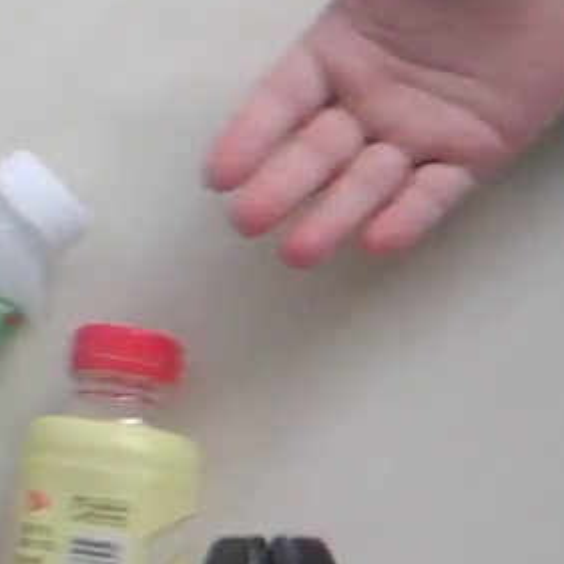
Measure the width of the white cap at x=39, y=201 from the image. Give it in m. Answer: 0.021 m
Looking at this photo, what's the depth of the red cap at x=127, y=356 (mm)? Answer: 350 mm
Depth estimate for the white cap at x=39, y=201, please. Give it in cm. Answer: 36.2 cm
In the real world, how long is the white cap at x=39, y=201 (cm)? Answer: 3.8 cm
